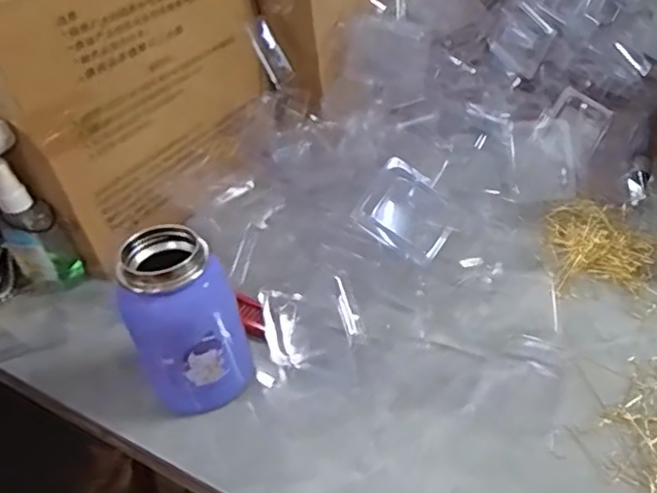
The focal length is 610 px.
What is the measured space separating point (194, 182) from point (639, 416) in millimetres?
508

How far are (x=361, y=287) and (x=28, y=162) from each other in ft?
0.981

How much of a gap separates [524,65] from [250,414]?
1.756 feet

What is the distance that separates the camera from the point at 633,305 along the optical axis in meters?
0.543

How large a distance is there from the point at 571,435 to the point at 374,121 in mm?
431

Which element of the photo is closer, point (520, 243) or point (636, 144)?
point (520, 243)

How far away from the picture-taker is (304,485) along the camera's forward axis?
463 mm

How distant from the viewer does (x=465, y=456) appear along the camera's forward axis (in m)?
0.456

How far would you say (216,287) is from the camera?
479 mm

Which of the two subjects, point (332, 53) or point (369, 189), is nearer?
point (369, 189)

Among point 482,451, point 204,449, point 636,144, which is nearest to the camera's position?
point 482,451

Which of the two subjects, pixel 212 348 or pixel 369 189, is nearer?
pixel 212 348

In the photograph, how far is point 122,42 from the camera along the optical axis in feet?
1.972

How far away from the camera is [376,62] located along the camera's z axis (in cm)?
72.9

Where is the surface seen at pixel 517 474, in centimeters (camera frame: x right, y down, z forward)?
(14.4, 17.3, 43.9)

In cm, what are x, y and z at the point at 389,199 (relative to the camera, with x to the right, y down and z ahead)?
(6.7, -4.7, 61.9)

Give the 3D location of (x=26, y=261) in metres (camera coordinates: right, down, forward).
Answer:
(-0.257, 0.014, 0.627)

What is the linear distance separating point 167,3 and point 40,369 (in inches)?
13.67

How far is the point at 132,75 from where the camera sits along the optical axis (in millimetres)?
619

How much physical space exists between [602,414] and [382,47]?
48.3 centimetres

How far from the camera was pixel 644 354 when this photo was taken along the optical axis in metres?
0.497

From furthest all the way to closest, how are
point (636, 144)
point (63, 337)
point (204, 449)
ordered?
point (636, 144), point (63, 337), point (204, 449)

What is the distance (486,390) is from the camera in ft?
1.625
